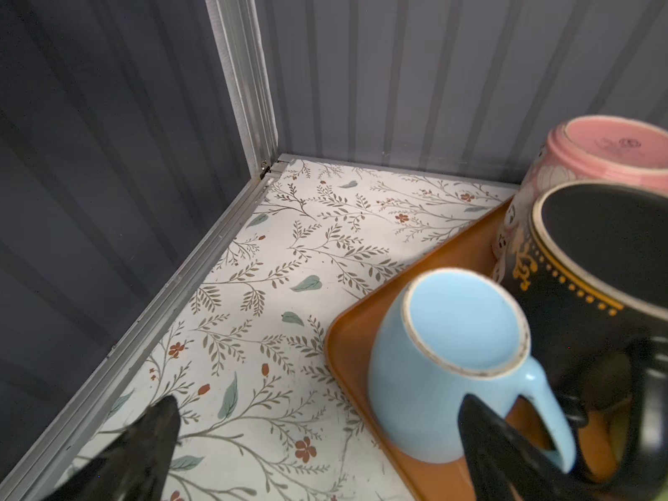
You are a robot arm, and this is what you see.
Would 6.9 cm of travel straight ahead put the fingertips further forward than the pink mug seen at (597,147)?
No.

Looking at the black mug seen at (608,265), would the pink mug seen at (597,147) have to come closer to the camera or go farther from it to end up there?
closer

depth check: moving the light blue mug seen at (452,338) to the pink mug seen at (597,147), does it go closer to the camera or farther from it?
farther

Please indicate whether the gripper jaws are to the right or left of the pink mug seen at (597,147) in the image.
left

